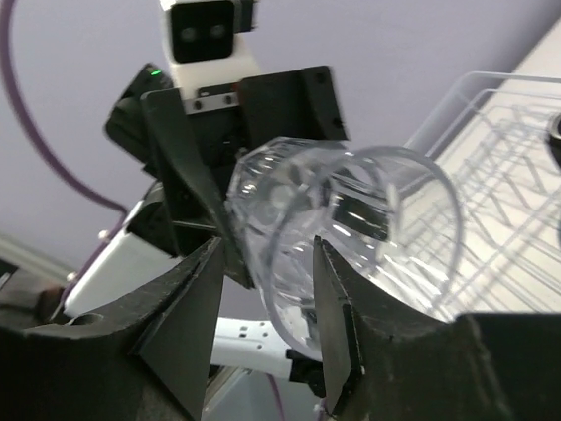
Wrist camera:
Of the spot at (74, 70) and the spot at (228, 363), the more remote from the camera is the spot at (74, 70).
How much farther the spot at (333, 40) is than the spot at (111, 255) from the camera: 9.8 inches.
The image puts the spot at (472, 210) at a depth of 23.4 inches.
The distance between the lens and the spot at (338, 8) is 24.8 inches.
Looking through the camera, the spot at (184, 26) is about 8.8 inches away.
The 3D distance between the spot at (333, 40) and the spot at (472, 210) comes to 14.0 inches.
